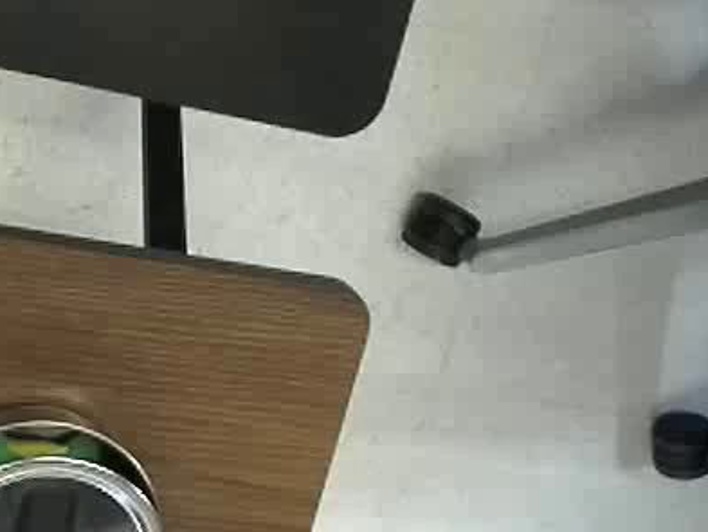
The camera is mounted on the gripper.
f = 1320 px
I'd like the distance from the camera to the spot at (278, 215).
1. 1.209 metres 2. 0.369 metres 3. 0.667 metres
1
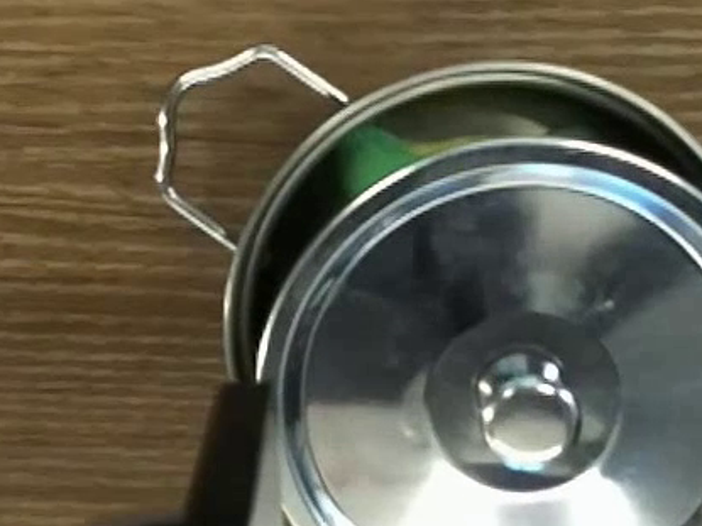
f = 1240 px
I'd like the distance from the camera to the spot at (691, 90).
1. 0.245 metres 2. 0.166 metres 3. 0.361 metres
1
